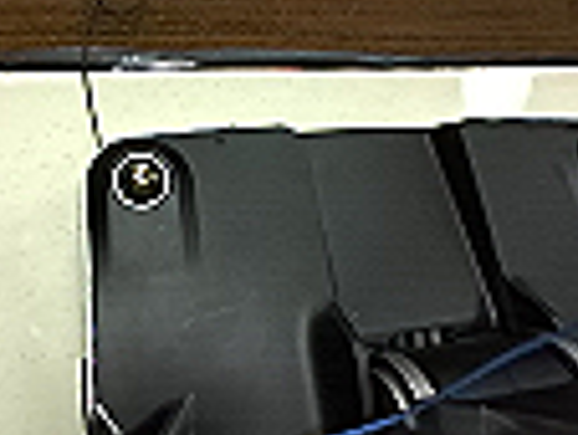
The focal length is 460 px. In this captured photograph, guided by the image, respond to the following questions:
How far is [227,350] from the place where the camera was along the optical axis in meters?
0.425

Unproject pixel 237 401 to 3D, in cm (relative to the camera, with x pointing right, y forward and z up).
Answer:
(-4.6, 41.4, -16.6)

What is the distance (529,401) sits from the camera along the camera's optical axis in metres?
0.355

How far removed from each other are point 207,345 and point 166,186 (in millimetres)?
157

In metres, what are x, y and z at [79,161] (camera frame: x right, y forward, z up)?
(-0.314, 0.676, 0.084)

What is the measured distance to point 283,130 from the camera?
50.0 centimetres

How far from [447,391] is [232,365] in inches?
7.20

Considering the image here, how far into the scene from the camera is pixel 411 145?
58.2 cm

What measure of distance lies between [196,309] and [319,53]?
586 millimetres

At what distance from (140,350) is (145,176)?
163 millimetres

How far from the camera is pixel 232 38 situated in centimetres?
80.4

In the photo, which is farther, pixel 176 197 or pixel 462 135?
pixel 462 135

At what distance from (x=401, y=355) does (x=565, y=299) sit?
9.98 inches

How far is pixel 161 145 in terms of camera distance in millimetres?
460

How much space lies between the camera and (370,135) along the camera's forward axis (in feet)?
1.873

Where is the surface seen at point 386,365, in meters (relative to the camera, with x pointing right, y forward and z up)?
(0.078, 0.383, -0.121)

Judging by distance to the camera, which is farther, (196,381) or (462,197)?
(462,197)

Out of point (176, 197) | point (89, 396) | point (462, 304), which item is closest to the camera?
point (89, 396)

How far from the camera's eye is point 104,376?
403 mm

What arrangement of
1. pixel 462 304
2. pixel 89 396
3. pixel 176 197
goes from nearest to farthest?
pixel 89 396
pixel 176 197
pixel 462 304

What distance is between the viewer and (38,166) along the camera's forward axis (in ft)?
2.161

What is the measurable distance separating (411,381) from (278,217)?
19.6cm

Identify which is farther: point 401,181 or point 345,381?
point 401,181
